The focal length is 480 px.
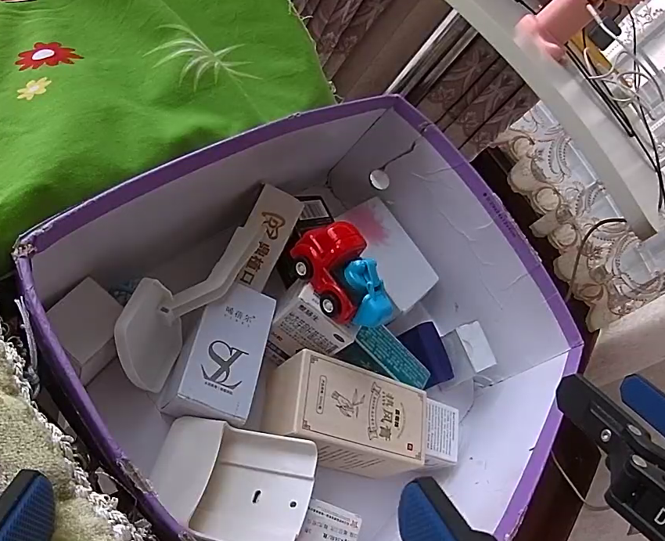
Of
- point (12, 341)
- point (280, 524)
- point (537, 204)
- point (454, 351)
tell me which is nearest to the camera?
point (12, 341)

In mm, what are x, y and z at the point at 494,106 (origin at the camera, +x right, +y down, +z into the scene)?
(498, -493, 1339)

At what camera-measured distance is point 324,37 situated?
3.557 feet

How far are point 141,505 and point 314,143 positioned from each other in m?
0.256

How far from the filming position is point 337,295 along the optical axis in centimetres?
25.8

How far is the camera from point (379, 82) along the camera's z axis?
4.126ft

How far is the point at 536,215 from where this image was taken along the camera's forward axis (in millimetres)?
1574

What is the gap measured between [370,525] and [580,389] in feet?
0.588

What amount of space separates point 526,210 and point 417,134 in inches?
54.40

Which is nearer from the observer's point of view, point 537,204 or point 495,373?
point 495,373

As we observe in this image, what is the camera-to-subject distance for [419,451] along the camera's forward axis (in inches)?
11.21

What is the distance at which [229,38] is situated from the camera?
0.292 metres

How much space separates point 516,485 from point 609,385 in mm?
1276

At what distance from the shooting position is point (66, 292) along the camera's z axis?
0.662 ft

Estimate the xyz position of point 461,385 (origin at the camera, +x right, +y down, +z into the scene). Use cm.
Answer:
(11.6, 9.6, 40.6)

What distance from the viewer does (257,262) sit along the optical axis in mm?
306

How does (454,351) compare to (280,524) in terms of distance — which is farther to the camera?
(454,351)

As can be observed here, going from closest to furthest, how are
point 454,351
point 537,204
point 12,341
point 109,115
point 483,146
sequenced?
point 12,341 → point 109,115 → point 454,351 → point 483,146 → point 537,204

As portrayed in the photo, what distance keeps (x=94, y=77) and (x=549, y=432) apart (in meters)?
0.334

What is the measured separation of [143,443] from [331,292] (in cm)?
13.1

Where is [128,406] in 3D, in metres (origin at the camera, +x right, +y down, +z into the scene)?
(-0.110, 0.073, 0.238)

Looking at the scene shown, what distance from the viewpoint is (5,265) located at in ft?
0.503

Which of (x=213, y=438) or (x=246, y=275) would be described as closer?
(x=213, y=438)
